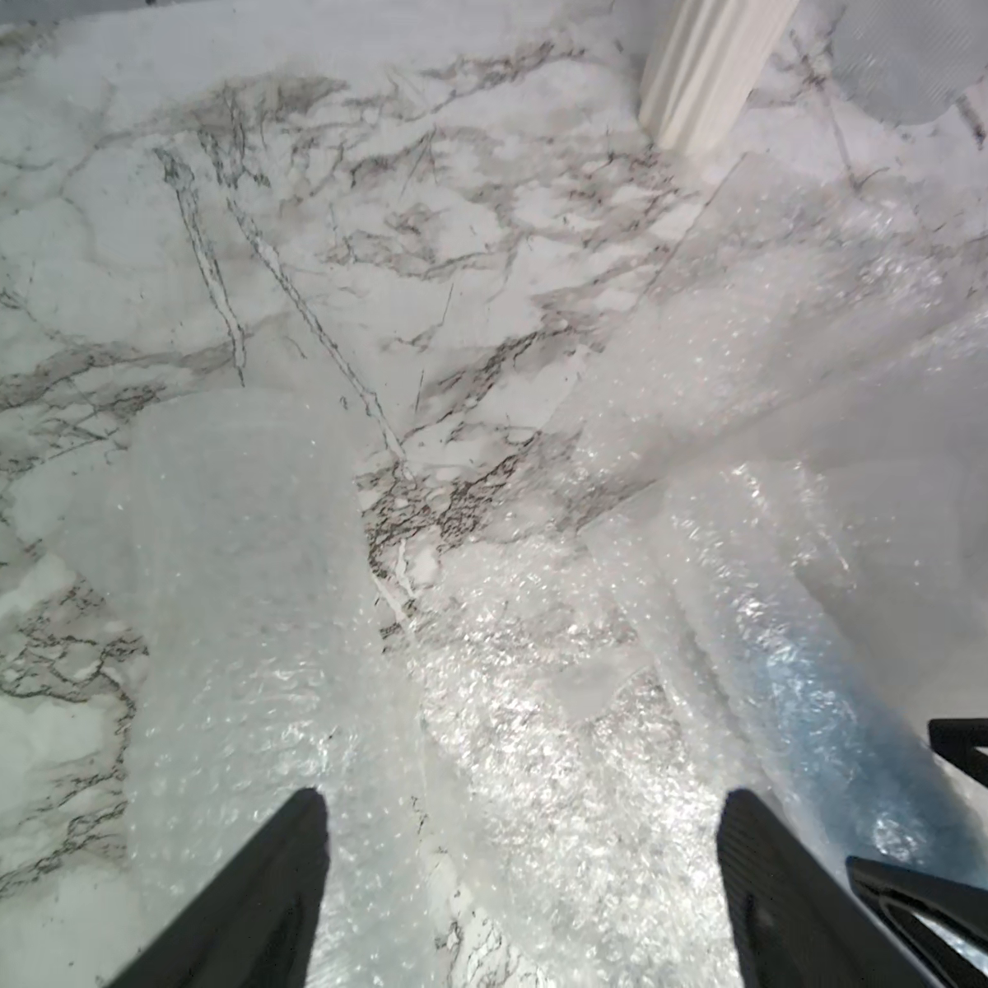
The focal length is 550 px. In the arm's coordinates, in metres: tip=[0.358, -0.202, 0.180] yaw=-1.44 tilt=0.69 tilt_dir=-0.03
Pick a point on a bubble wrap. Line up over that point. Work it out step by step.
Bubble wrap: at (274, 705)
Where the gripper would land: (468, 698)
Gap right in the picture: about -0.067 m
Gap up in the picture: about 0.008 m
Picture right, in the arm's axes = (cos(yaw), sin(yaw)) = (cos(-1.44), sin(-1.44)) = (0.130, -0.991)
Picture up, in the arm's axes = (-sin(yaw), cos(yaw)) = (0.991, 0.130)
Move = gap right * picture right + gap up * picture up = -0.067 * (0.130, -0.991) + 0.008 * (0.991, 0.130) = (-0.001, 0.067) m
Target = tip + move = (0.358, -0.202) + (-0.001, 0.067) = (0.357, -0.135) m
Distance to move = sqrt((-0.001)^2 + 0.067^2) = 0.067 m
Lined up before the move (within 0.02 m)? 0.067 >= 0.02, so no
